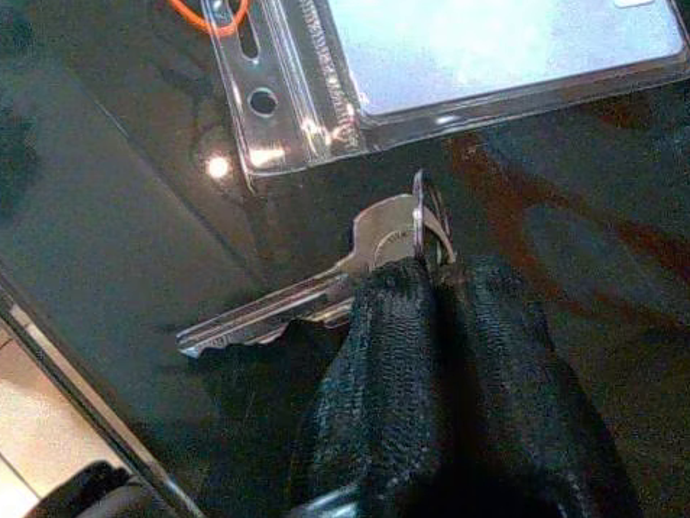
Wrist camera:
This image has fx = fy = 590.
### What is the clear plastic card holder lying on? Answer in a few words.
A dark, shiny surface.

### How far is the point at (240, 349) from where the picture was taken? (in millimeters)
113

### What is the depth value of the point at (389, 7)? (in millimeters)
112

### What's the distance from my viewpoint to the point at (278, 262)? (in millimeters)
117

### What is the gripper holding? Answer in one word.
Key

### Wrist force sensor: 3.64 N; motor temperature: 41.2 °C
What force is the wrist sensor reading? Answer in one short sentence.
The wrist force sensor reads 3.64 N.

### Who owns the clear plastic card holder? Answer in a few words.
Can't tell from the photo.

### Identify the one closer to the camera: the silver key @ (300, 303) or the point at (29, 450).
silver key @ (300, 303)

